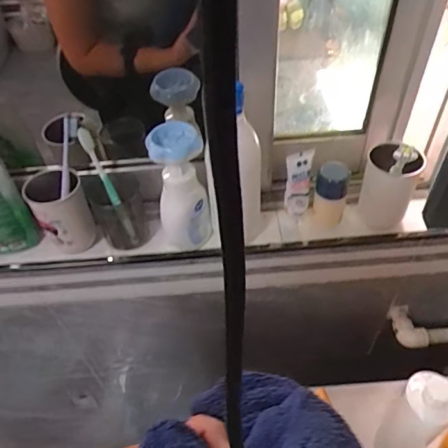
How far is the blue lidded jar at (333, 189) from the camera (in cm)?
66.4
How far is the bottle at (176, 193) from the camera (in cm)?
61.2
